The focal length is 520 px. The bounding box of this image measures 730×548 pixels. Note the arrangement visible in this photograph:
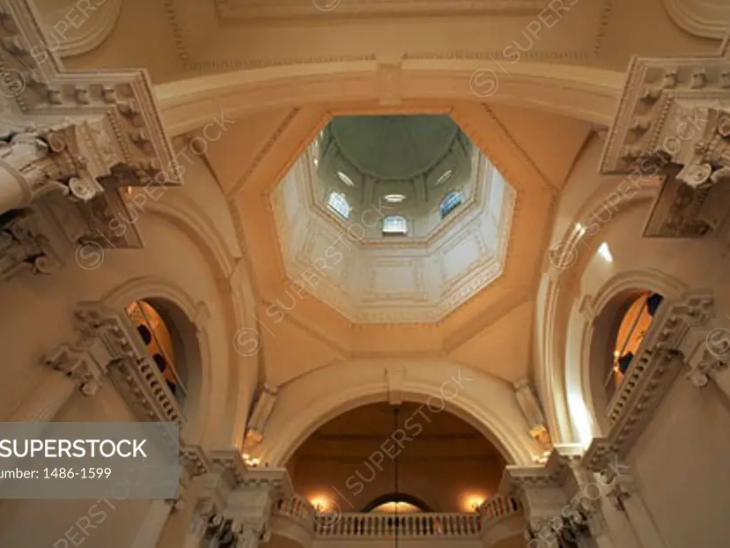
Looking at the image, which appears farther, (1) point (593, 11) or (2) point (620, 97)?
(1) point (593, 11)

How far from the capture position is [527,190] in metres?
10.6

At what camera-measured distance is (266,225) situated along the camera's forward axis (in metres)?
11.5

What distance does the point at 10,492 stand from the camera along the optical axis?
556 centimetres

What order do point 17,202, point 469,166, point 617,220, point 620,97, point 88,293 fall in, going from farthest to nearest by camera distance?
point 469,166 → point 617,220 → point 88,293 → point 620,97 → point 17,202

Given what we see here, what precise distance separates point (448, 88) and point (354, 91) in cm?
136

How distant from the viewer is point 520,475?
10.4 meters

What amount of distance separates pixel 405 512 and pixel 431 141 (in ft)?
43.0

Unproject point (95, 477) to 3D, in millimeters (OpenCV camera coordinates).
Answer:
(-3451, 2619, 6814)

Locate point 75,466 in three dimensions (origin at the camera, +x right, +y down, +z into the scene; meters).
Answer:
(-3.51, 2.34, 6.46)

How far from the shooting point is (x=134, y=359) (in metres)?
7.24

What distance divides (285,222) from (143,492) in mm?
6784

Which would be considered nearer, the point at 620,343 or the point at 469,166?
the point at 620,343

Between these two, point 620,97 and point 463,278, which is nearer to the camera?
point 620,97

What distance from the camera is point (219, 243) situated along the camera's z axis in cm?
1022

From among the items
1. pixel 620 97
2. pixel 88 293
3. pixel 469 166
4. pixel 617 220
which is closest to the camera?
pixel 620 97

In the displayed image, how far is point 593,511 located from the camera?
332 inches

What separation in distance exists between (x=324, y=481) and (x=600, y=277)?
12.0 m

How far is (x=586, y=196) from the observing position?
896cm

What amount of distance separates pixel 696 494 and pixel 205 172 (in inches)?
358

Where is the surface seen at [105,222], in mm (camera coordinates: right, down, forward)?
(-2834, -564, 5799)

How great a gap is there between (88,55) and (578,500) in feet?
33.1

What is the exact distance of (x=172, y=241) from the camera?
8.94 m
